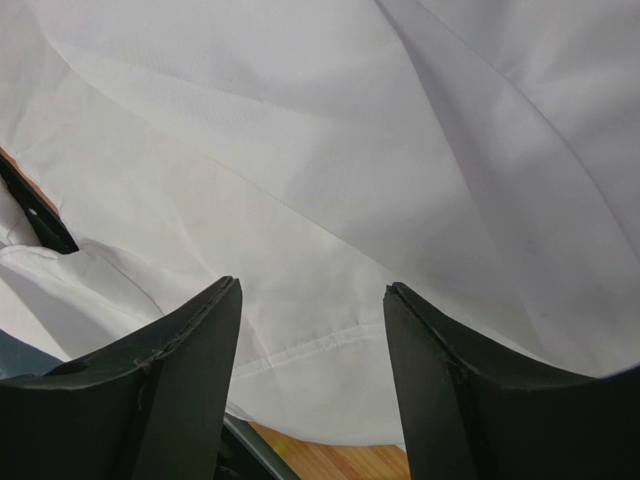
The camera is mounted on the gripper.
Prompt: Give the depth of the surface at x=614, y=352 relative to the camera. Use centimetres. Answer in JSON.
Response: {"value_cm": 17.9}

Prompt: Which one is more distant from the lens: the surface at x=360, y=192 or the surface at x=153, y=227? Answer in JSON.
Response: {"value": "surface at x=153, y=227"}

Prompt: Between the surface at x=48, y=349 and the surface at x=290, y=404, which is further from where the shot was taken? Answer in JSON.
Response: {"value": "surface at x=48, y=349"}

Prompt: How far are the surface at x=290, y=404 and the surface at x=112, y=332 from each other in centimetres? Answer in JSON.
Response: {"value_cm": 18.9}

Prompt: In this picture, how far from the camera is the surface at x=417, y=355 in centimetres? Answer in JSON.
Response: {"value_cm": 9.9}

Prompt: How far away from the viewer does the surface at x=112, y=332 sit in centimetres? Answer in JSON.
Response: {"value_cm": 39.4}

